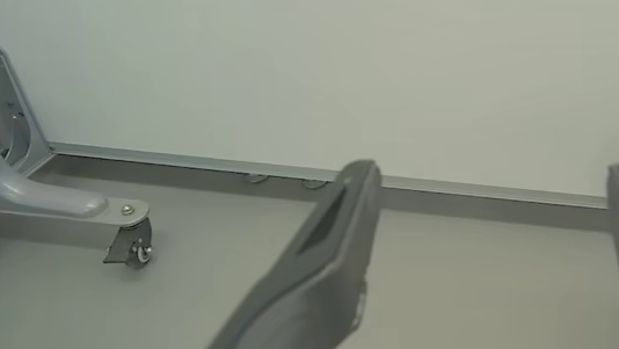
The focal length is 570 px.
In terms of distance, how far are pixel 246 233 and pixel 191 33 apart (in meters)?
0.283

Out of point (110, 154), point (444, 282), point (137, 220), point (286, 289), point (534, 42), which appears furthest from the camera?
point (110, 154)

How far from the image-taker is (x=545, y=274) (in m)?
0.697

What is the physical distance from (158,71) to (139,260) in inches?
9.63

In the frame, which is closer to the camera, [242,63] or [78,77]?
[242,63]

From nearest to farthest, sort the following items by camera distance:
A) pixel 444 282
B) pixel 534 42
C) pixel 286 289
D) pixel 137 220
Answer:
pixel 286 289
pixel 534 42
pixel 444 282
pixel 137 220

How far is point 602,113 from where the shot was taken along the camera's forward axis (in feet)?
2.013

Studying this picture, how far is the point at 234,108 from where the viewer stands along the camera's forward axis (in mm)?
806

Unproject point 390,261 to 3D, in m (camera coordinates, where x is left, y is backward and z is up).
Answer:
(-0.107, -0.769, -0.116)

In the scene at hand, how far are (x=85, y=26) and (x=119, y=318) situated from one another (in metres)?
0.366

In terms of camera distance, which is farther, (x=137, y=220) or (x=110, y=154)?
(x=110, y=154)

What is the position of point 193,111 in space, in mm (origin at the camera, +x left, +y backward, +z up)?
(150, -836, 86)

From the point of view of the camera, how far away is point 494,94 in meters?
0.654

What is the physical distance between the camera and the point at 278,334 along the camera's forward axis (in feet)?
0.259

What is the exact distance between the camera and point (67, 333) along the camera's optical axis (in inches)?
30.50

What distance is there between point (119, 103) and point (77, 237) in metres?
0.197

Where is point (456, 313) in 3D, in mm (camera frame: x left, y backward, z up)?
(-174, -681, -169)

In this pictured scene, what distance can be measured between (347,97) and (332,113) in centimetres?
3.3

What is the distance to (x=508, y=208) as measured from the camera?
80.7 centimetres

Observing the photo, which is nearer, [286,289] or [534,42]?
[286,289]

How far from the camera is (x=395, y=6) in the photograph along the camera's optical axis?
635mm

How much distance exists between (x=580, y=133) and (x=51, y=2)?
681mm

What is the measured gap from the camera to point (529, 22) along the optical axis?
0.586 meters
